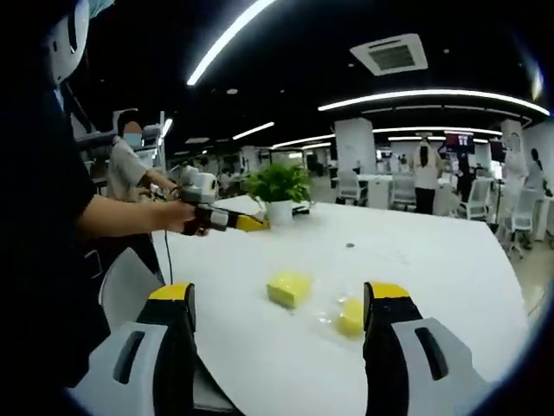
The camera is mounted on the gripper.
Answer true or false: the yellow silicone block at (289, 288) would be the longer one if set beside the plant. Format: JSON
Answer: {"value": "false"}
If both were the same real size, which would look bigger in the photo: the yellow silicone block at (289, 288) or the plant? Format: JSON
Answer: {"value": "the yellow silicone block"}
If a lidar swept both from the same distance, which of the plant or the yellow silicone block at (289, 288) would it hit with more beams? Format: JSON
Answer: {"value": "the plant"}
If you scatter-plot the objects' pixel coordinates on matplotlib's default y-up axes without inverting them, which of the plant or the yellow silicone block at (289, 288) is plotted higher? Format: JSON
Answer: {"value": "the yellow silicone block"}
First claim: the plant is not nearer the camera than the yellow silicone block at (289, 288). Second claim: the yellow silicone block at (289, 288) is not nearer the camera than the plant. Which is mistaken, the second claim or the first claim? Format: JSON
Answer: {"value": "the second claim"}
